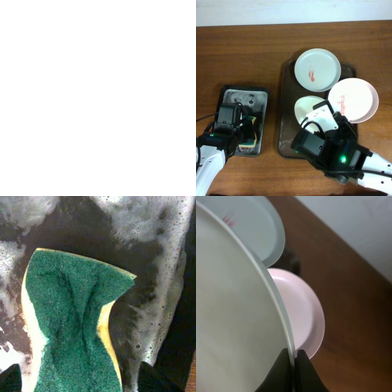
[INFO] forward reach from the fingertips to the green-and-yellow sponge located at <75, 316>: 2.6 centimeters
